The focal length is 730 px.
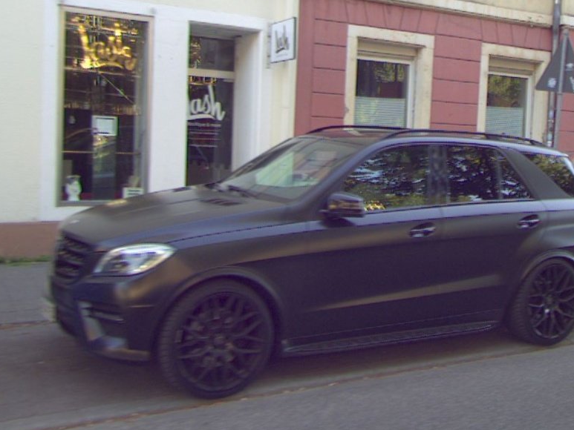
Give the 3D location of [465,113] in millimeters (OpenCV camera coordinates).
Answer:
(2851, -1553, 11342)

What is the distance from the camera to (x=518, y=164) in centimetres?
592

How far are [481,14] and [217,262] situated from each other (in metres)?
8.19

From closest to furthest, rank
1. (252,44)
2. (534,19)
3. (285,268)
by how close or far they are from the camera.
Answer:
1. (285,268)
2. (252,44)
3. (534,19)

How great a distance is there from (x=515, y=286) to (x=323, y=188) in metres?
1.92

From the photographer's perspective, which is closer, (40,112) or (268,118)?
(40,112)

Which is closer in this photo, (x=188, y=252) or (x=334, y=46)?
(x=188, y=252)

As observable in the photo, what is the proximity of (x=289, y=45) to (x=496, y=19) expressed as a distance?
3.87m

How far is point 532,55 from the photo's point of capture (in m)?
11.8

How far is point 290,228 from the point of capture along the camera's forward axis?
193 inches

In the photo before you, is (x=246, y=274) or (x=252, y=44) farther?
(x=252, y=44)

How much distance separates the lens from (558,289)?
20.2ft

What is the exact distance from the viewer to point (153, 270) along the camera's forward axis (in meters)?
4.51

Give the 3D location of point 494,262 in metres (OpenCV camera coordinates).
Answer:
(1.64, 0.37, 5.67)

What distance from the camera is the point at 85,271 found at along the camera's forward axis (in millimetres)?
4783

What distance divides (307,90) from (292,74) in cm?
29

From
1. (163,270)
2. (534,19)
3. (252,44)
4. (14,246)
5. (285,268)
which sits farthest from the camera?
(534,19)

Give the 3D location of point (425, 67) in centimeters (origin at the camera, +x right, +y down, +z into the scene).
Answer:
(214, -218, 1094)

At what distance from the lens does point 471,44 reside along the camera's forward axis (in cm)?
1123

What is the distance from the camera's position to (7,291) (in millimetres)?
7226

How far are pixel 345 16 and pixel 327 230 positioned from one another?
5921mm

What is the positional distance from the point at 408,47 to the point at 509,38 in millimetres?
1870

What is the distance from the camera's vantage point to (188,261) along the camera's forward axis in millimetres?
4576
